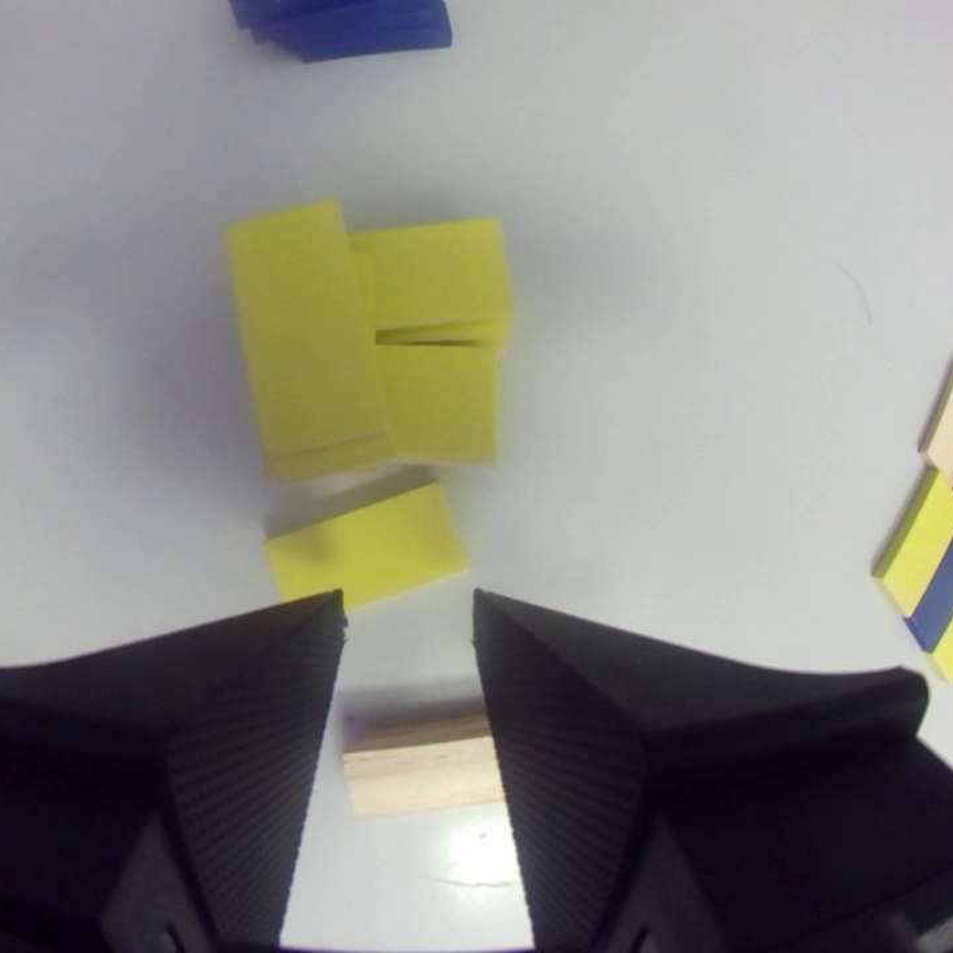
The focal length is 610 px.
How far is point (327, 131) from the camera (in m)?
0.142
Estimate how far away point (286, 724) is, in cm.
9.1
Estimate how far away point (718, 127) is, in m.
0.144
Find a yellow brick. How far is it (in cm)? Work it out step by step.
Pixel: (383, 551)
Endpoints: (279, 586), (452, 525)
Size in the image = √((452 − 279)² + (586 − 525)²) = 183 px
Physical size ≈ 4.1 cm
Distance from the camera = focal length × physical size ÷ size in the image = 610 × 4.1 ÷ 183 = 13.7 cm
